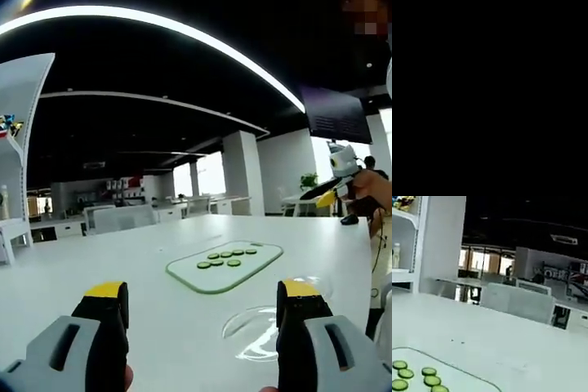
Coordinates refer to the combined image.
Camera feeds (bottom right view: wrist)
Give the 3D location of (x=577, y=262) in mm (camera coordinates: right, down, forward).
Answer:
(2668, -989, 5447)

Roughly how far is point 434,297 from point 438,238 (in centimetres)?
209.6

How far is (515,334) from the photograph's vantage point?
2.493ft

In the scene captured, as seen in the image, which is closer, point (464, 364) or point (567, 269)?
point (464, 364)

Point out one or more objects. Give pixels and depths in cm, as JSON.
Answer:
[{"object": "big white table", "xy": [570, 376], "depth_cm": 48.4}]

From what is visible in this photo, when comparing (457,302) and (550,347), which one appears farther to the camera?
(457,302)

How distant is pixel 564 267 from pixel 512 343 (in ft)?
17.990

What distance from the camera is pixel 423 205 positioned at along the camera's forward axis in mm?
1200

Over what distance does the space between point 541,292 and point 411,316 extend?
1748 millimetres

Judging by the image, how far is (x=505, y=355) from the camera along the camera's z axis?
54.8 cm

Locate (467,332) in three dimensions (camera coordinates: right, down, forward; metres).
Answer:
(-0.078, 0.135, 0.684)

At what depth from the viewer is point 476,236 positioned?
5834 millimetres

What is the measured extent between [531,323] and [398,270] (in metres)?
0.833

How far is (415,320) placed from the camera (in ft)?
2.298

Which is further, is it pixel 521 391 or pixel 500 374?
pixel 500 374

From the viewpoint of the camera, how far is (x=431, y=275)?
299.8 centimetres

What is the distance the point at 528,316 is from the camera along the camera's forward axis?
1.139 meters

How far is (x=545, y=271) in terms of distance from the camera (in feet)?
18.843
